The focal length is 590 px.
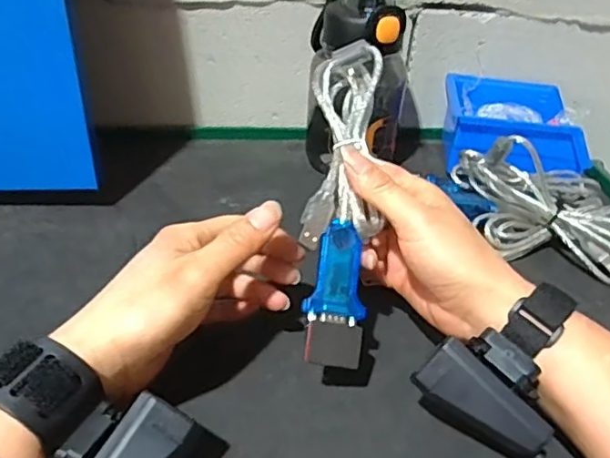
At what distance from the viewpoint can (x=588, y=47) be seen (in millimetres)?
628

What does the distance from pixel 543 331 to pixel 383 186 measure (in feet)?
0.389

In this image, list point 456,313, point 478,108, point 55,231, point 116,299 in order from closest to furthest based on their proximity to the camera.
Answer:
1. point 116,299
2. point 456,313
3. point 55,231
4. point 478,108

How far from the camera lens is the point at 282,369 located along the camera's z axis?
36.4 cm

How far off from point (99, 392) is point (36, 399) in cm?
3.1

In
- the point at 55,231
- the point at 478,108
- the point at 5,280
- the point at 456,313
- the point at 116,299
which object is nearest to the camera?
the point at 116,299

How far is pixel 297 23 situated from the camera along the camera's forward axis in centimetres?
57.7

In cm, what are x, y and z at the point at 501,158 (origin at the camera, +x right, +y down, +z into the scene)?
(16.1, -5.7, 47.4)

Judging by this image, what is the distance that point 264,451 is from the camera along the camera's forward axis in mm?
319

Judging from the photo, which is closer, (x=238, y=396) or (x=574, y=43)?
(x=238, y=396)

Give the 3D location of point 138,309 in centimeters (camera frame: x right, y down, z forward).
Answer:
(-8.0, 3.9, 28.6)

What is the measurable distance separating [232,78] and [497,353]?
1.349ft

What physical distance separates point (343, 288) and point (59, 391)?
0.530 feet

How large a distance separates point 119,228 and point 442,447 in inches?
12.02

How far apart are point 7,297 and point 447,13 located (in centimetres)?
47.1

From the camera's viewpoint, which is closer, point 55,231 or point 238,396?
point 238,396

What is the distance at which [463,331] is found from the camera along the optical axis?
337mm

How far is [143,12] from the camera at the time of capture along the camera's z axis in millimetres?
561

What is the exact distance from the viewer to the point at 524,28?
61.2 centimetres

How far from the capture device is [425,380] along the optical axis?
0.980ft

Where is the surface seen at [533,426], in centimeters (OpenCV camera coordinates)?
(11.5, 9.9, 28.4)

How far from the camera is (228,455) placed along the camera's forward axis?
1.038ft

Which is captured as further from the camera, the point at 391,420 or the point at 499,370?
the point at 391,420
